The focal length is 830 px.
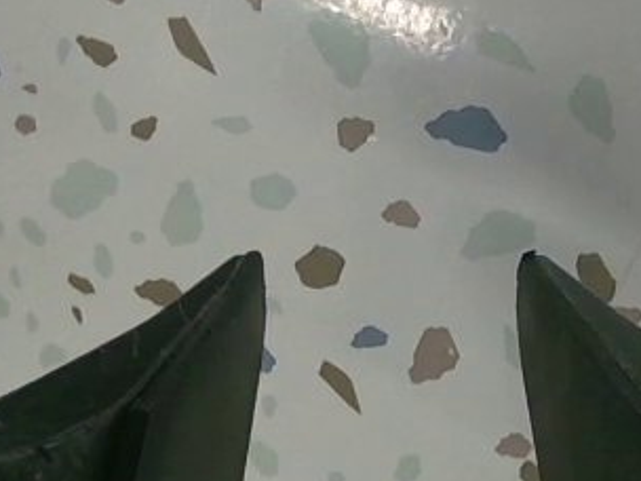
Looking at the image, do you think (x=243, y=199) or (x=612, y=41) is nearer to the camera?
(x=612, y=41)

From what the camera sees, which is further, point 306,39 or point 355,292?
point 355,292

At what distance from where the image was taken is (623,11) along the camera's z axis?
17.1 cm

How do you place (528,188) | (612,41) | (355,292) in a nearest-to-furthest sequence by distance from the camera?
1. (612,41)
2. (528,188)
3. (355,292)

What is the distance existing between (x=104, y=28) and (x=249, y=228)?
68 millimetres

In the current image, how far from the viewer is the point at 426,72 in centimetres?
19.6

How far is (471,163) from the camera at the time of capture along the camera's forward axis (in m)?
0.201

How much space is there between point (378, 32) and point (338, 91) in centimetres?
1.9

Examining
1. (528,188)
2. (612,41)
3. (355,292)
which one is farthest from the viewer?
(355,292)

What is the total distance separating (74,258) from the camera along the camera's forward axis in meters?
0.273

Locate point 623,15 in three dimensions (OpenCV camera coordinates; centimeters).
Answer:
(6.5, -4.8, 17.1)

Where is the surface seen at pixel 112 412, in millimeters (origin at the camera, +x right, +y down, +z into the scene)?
(-19, 16, 80)

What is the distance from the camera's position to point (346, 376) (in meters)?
0.245

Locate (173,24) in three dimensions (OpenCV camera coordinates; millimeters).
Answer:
(-39, -58, 221)

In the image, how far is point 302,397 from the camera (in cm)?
25.6

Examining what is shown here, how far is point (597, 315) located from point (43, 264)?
0.212 m

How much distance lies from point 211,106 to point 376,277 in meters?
0.064

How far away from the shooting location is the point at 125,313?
273 millimetres

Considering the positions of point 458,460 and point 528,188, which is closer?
point 528,188

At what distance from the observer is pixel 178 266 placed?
0.256 metres

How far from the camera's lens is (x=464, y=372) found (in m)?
0.227

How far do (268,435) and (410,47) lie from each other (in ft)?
0.444

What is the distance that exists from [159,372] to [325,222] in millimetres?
136
